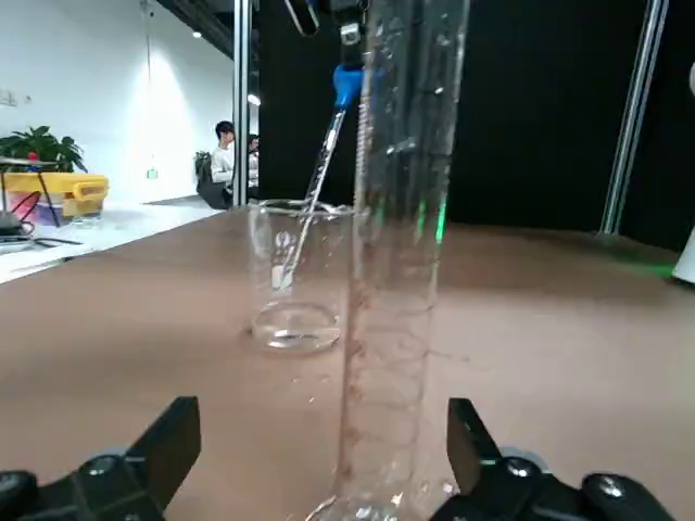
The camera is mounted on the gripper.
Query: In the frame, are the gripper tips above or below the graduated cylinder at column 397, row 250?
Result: Below
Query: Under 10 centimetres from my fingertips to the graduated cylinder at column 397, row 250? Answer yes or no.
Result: Yes
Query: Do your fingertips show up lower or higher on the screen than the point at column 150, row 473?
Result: Higher
